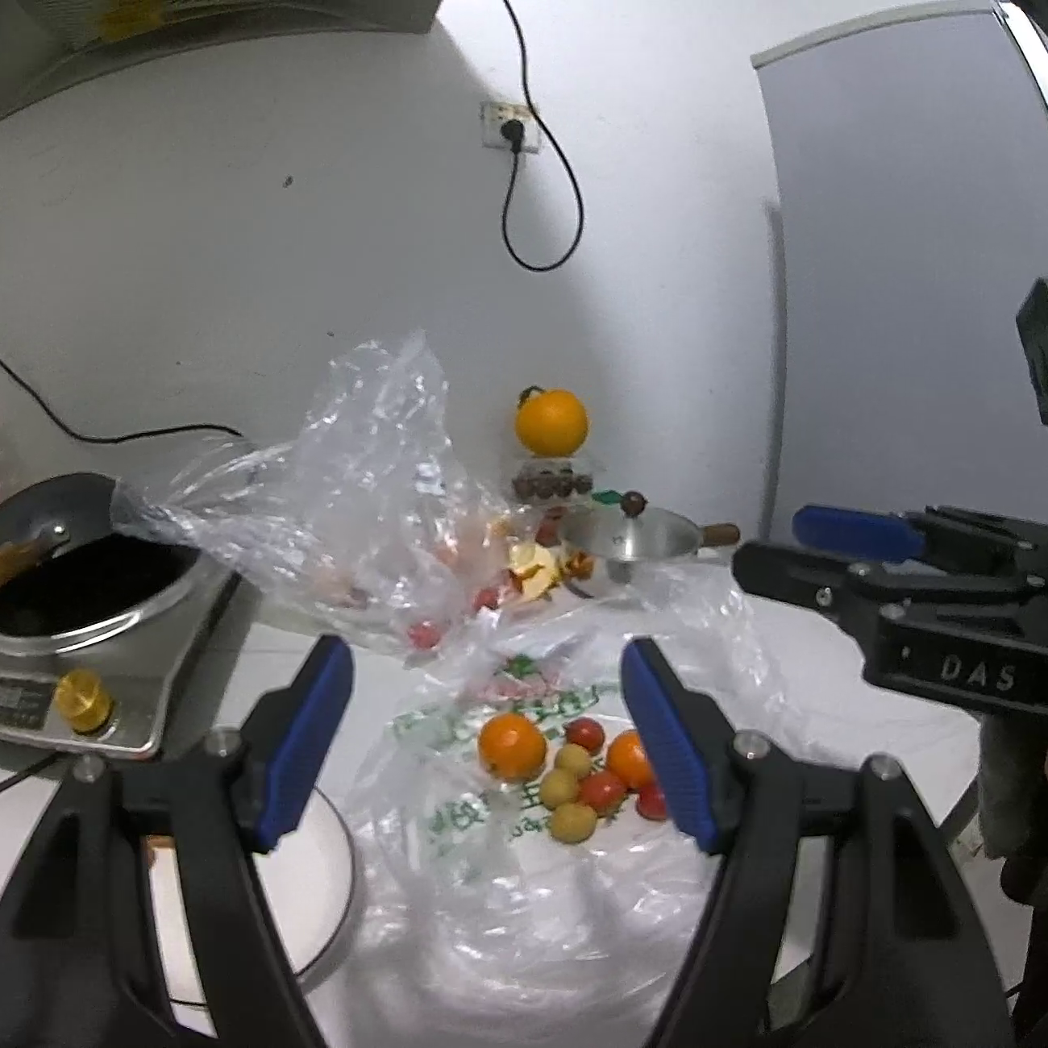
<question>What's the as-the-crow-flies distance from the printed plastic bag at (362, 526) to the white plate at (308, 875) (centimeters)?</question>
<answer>My estimate is 28.0 cm.</answer>
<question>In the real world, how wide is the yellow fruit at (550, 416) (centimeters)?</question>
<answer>Best guess: 9.5 cm.</answer>
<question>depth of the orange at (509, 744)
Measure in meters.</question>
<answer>Maybe 0.282 m.</answer>
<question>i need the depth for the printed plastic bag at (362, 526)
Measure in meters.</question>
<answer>About 0.414 m from the camera.</answer>
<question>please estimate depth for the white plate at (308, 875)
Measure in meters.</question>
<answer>The white plate at (308, 875) sits about 0.209 m away.</answer>
